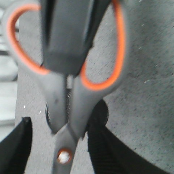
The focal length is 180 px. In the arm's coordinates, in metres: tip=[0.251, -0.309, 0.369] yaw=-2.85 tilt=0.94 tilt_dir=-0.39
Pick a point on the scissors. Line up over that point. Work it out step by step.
Scissors: pixel (64, 98)
Spot straight below the gripper: (60, 130)
Offset right in the picture ≈ 0.012 m
Offset up in the picture ≈ 0.020 m
Picture right, in the arm's axes = (cos(yaw), sin(yaw)) = (cos(-2.85), sin(-2.85)) = (-0.958, -0.287)
Picture up, in the arm's axes = (-sin(yaw), cos(yaw)) = (0.287, -0.958)
Move = offset right × picture right + offset up × picture up = 0.012 × (-0.958, -0.287) + 0.020 × (0.287, -0.958) = (-0.006, -0.023) m
New position = tip + move = (0.251, -0.309) + (-0.006, -0.023) = (0.245, -0.332) m
Distance to move = √((-0.006)² + (-0.023)²) = 0.024 m
Already lined up (within 0.02 m)? 0.024 ≥ 0.02, so no
